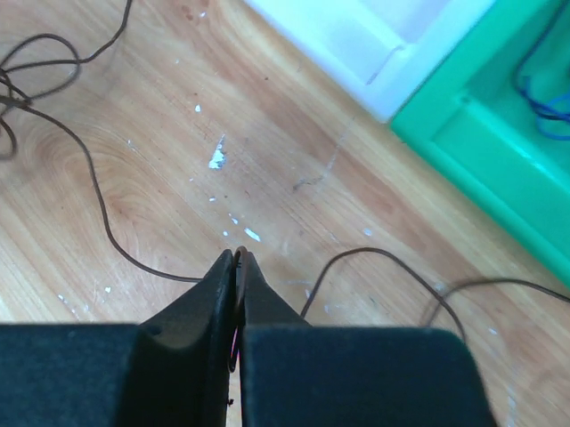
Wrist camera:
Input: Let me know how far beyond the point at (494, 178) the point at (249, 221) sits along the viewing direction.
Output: Around 4.0 centimetres deeper.
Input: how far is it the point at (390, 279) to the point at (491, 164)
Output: My estimate is 6.6 centimetres.
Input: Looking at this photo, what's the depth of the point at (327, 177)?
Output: It's 18.6 centimetres away.
